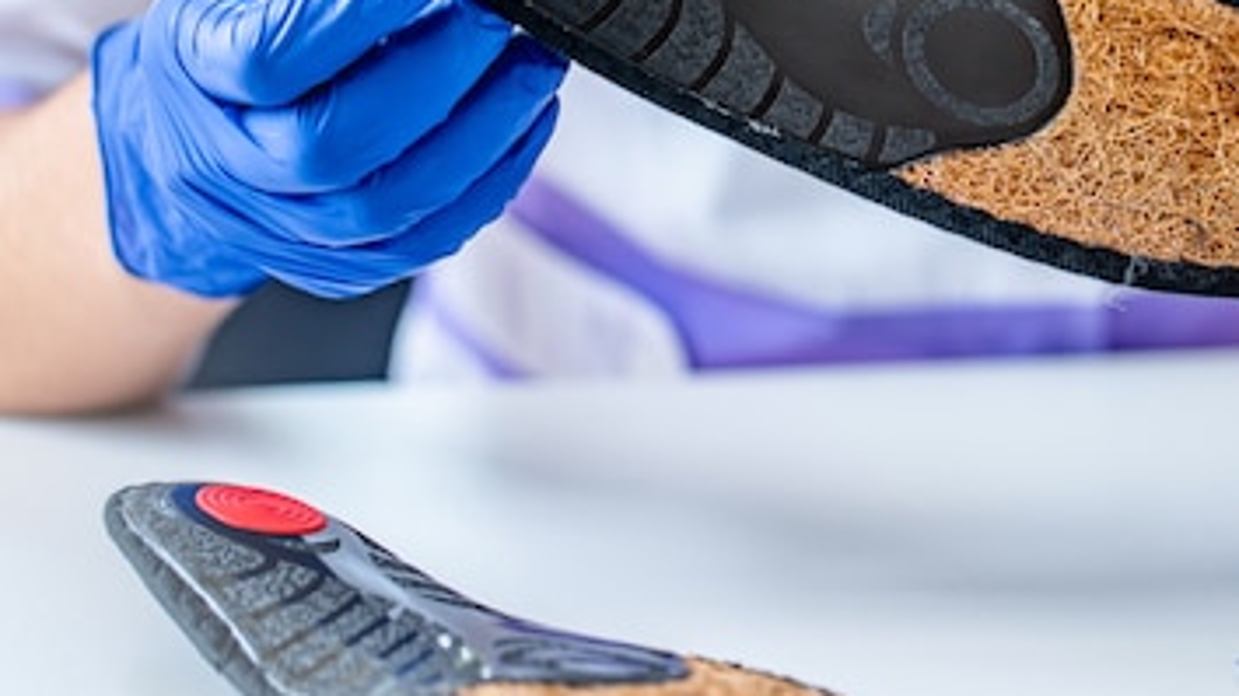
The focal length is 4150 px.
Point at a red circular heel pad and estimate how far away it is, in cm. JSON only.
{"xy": [257, 512], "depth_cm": 87.0}
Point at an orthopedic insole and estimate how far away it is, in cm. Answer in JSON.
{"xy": [918, 40], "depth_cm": 87.5}
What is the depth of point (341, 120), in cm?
87.9
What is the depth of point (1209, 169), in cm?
89.3
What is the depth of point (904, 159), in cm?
86.8
